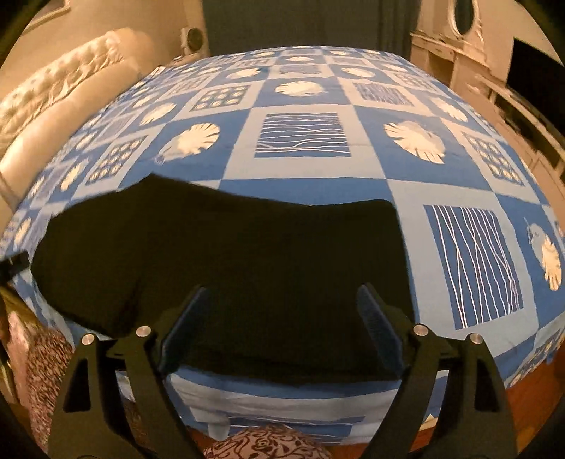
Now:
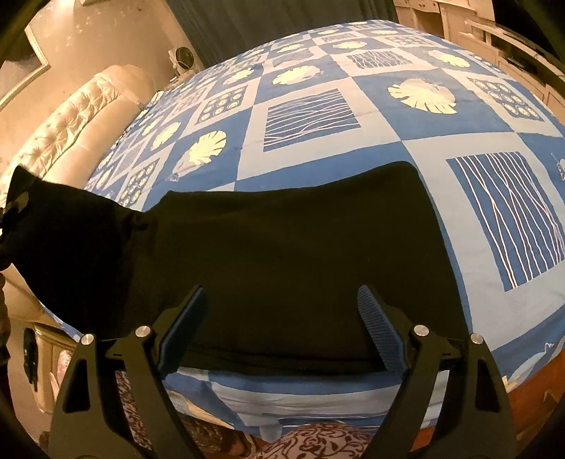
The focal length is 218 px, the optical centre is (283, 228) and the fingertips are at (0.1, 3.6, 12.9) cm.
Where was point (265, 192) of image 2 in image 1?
[250, 198]
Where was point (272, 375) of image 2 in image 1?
[243, 375]
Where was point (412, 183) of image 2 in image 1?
[390, 221]
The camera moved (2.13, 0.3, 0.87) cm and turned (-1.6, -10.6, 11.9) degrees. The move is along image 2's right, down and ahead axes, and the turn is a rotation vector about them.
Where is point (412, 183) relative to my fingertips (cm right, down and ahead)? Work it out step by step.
In image 1: (390, 221)
Lens distortion: too large to triangulate
Estimated depth ≈ 16.5 cm
Right of the camera ≈ 11.4 cm
Down from the camera ≈ -4.0 cm
Offset = (right, down, depth) - fingertips = (11.4, -4.0, 16.5) - (0.1, 3.6, 12.9) = (11.3, -7.6, 3.6) cm
Would the fingertips close on that exact spot? no
